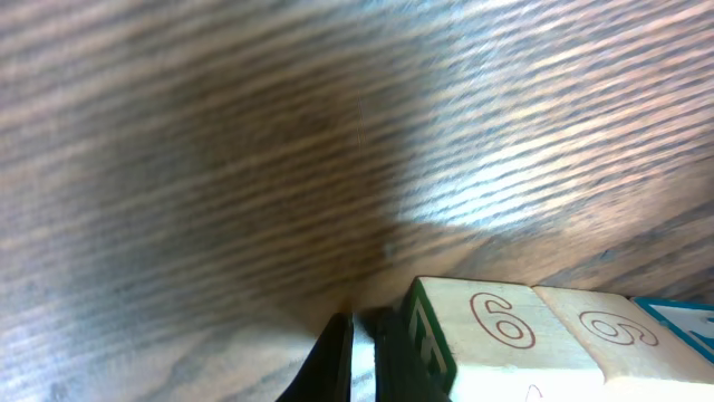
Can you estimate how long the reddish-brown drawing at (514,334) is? 16 millimeters
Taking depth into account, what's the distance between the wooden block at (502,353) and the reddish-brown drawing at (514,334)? 7 millimeters
